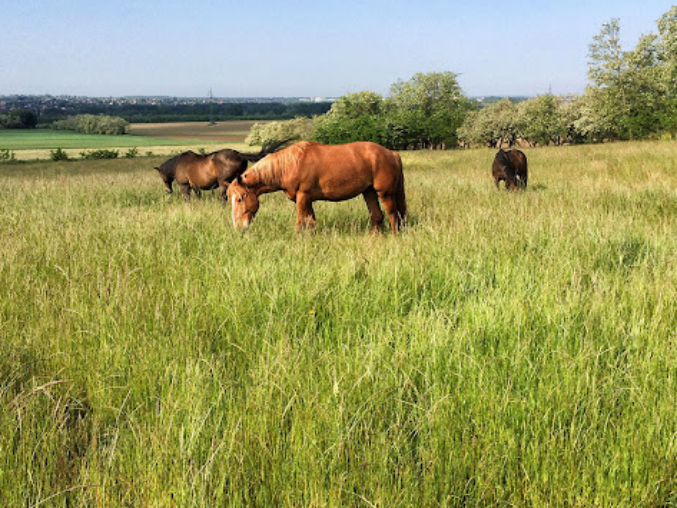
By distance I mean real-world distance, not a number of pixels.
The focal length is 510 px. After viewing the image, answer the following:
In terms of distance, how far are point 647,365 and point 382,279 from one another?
2.09 meters

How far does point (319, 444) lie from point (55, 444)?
113 centimetres

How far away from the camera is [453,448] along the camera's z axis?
2099mm

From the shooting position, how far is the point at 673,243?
5173 millimetres

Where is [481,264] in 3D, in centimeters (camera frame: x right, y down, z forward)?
(131, 9, 462)

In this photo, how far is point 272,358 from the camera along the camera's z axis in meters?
2.89

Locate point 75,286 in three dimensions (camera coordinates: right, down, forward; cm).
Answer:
(-219, 27, 425)

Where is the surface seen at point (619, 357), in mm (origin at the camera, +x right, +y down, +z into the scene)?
(1572, 577, 2819)

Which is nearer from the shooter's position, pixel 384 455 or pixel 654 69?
pixel 384 455

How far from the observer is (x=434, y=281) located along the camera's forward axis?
14.3ft

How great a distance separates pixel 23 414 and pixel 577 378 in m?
2.66

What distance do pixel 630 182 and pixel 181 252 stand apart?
10.5m

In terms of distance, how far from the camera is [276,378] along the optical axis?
8.30ft

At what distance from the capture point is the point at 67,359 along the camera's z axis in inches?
119

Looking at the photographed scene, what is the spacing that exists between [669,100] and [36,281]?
2083 inches

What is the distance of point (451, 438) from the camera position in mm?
2155

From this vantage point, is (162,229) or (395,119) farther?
(395,119)

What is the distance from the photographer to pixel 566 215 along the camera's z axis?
7.17 metres

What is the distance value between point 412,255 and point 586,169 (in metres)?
12.6

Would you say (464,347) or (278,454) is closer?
(278,454)

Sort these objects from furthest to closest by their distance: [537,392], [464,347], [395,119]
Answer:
[395,119]
[464,347]
[537,392]

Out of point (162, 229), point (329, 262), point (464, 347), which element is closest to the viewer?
point (464, 347)

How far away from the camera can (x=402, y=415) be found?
2.30 metres
